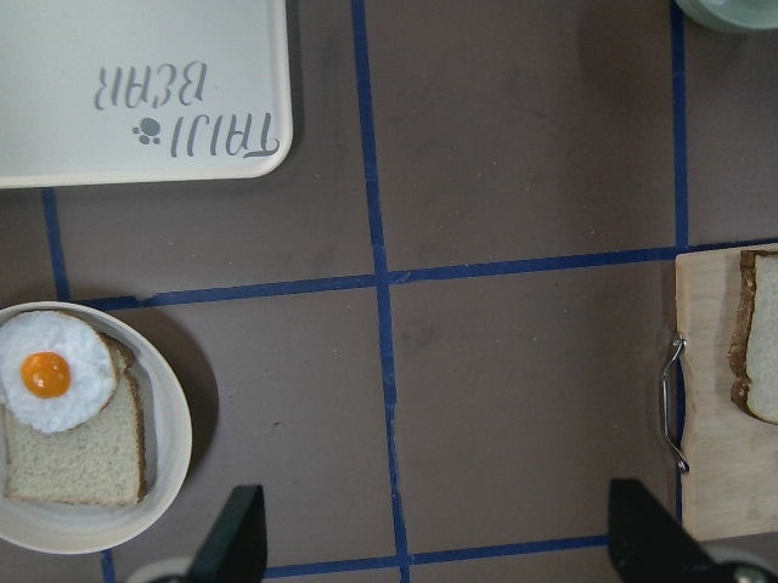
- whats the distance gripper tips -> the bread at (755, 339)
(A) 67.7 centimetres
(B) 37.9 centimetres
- B
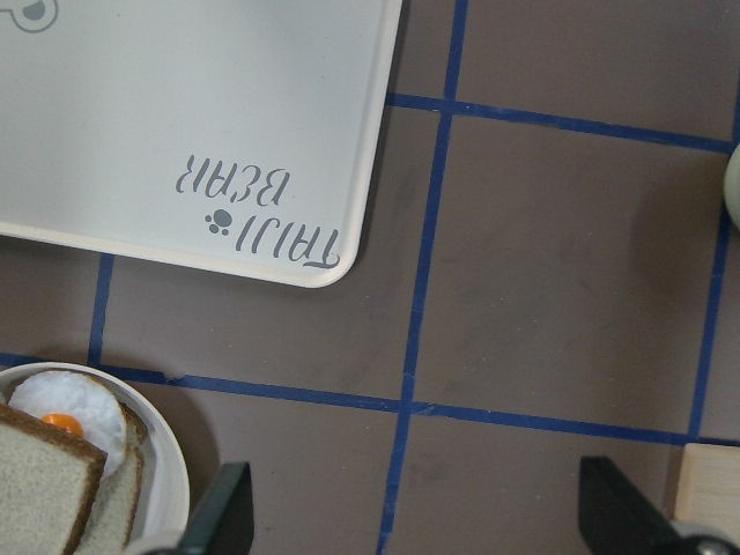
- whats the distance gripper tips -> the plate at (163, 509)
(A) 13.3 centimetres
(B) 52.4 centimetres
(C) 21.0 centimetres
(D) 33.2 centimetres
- D
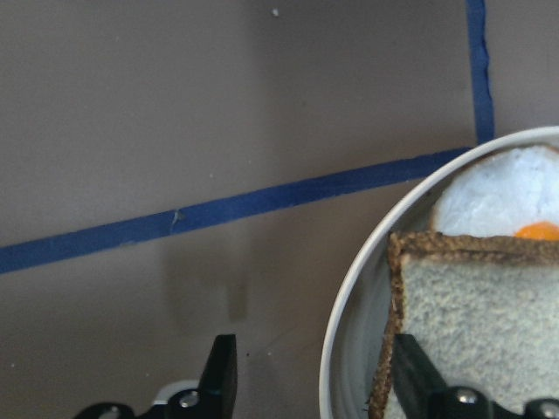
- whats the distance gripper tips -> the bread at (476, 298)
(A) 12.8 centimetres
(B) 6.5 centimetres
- B
